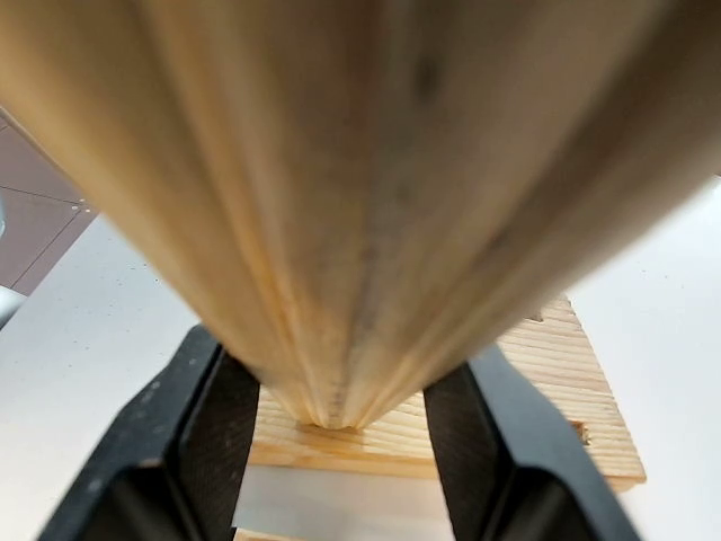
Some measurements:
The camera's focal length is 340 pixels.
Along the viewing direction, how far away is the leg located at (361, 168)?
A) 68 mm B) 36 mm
B

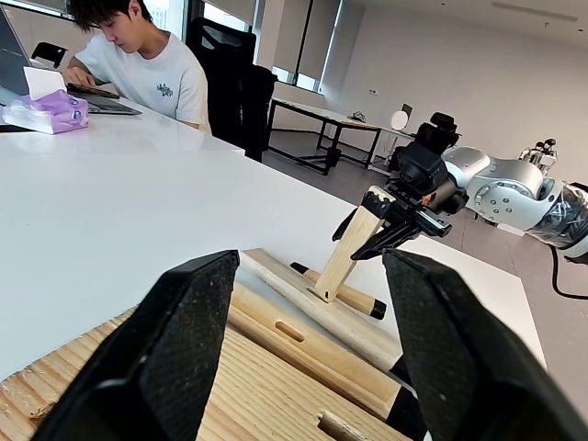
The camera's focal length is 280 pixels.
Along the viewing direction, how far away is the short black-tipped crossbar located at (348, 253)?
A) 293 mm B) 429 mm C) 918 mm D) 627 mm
A

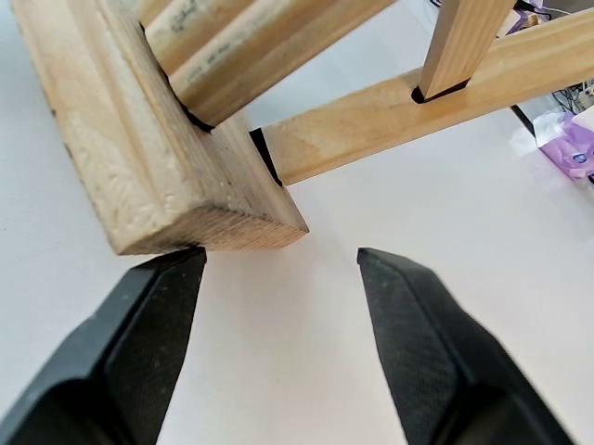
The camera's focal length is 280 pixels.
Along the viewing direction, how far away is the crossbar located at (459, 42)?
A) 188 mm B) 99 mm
B

